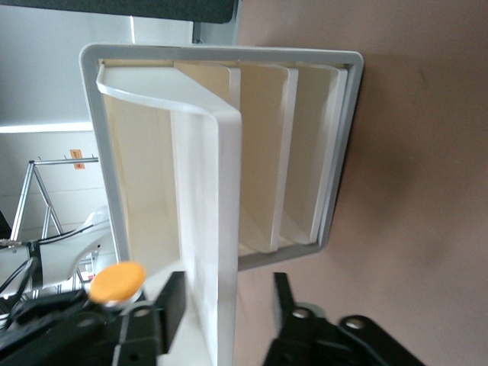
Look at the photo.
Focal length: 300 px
Query: How far is it, along the gripper's heading, from the fingertips to the yellow cap located at (119,280)?
Result: The fingertips would draw even with the yellow cap located at (119,280) after a forward move of 4.3cm.
Query: left/right distance from the fingertips to the yellow cap located at (119,280)
Result: The TCP must translate sideways to align with the yellow cap located at (119,280), by 8.0cm to the left.
